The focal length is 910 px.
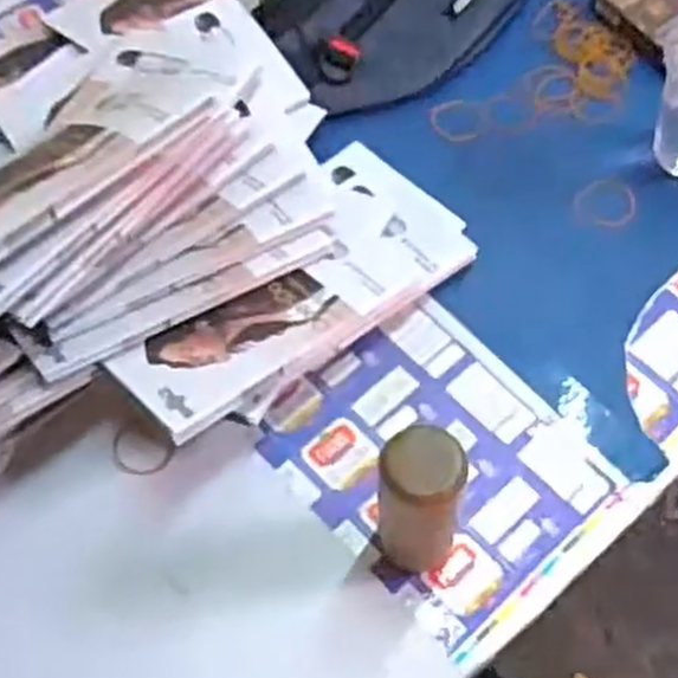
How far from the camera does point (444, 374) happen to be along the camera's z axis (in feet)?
1.783

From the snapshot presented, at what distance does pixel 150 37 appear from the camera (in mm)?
628

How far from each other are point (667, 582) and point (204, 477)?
0.907 meters

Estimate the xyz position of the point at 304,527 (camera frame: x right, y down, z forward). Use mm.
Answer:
(-18, 105, 504)

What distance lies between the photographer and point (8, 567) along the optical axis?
19.72 inches

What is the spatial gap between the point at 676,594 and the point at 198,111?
0.999 meters

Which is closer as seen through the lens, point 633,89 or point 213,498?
point 213,498

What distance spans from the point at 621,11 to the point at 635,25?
17 mm

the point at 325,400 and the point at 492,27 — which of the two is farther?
the point at 492,27

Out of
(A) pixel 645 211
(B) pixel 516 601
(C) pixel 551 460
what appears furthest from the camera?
(A) pixel 645 211

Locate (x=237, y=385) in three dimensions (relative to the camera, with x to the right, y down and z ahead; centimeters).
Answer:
(-5.2, 2.5, 48.4)

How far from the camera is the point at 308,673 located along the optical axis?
466 millimetres

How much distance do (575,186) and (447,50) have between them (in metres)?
0.132

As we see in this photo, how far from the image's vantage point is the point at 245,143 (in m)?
0.567

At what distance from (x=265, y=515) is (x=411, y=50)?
337mm

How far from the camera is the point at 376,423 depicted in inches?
20.83

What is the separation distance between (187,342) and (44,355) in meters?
0.072

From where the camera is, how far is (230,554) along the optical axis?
19.69 inches

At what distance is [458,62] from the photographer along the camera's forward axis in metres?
0.649

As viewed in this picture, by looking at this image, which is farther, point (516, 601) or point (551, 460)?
point (551, 460)

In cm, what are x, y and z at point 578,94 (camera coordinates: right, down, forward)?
(17.0, -17.2, 64.5)

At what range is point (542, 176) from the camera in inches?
24.44

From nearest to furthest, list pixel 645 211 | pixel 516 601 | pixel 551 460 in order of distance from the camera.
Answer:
pixel 516 601 < pixel 551 460 < pixel 645 211
